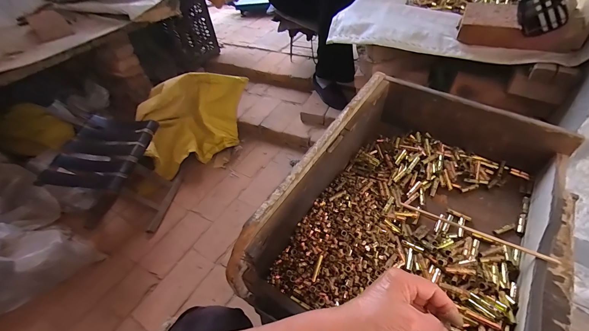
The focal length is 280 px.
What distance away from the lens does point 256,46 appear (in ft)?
5.455

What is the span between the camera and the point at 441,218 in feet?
1.598

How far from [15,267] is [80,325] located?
228mm

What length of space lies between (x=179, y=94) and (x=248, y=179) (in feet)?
1.393

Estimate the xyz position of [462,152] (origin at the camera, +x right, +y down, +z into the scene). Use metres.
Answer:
(0.342, -0.027, 0.570)

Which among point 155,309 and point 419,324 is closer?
point 419,324

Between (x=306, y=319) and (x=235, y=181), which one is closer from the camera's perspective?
(x=306, y=319)

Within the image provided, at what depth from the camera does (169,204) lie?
998mm

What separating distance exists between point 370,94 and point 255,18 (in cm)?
170.2

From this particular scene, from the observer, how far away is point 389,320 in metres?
0.268

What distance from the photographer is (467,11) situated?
0.695m

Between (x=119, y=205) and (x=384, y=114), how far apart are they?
3.054 feet

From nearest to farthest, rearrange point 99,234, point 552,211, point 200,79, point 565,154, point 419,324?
1. point 419,324
2. point 552,211
3. point 565,154
4. point 99,234
5. point 200,79

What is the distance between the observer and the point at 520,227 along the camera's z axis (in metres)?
0.469

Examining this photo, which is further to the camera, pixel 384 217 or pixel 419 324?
pixel 384 217

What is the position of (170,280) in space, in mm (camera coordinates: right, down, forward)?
(-373, 347, 841)

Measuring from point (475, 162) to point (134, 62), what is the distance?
4.286 feet

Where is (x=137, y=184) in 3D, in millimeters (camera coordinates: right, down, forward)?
(-572, 69, 1019)

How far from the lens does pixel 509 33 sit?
0.634 m

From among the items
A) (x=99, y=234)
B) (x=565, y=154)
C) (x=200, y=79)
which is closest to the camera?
(x=565, y=154)

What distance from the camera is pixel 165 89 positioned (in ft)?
3.428

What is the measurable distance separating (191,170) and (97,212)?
1.099 ft

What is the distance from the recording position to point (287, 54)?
5.146ft
